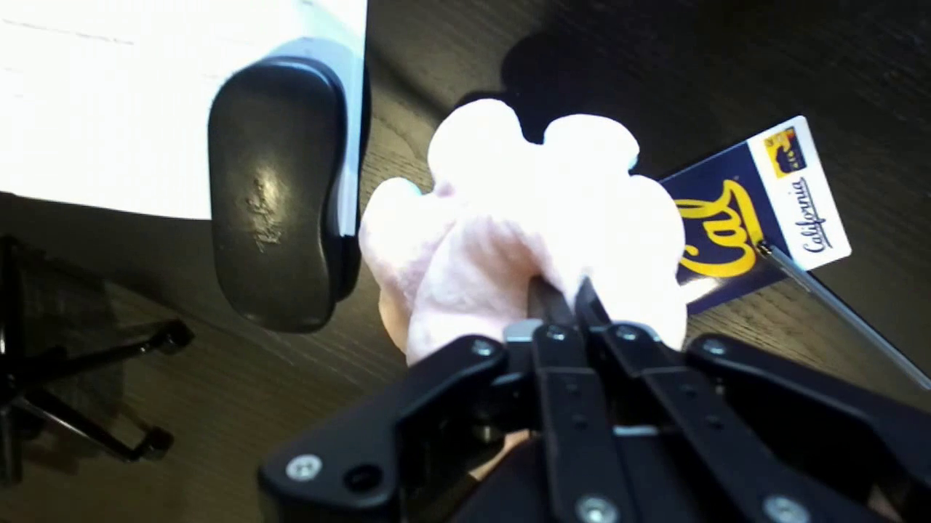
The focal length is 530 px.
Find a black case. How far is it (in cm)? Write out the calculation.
Location: (280, 197)
Edge pixels: (274, 330), (293, 40)
Apparent span = sqrt((293 - 274)**2 + (330 - 40)**2) = 291 px
True span ~ 17.5 cm
Distance from the camera = focal length * true span / apparent span = 530 * 17.5 / 291 = 31.9 cm
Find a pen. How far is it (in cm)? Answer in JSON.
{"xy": [843, 313], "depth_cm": 33.8}
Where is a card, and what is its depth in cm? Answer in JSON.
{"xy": [753, 211], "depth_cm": 31.6}
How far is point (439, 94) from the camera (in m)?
0.313
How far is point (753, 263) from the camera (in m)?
0.329
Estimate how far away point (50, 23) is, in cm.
31.0
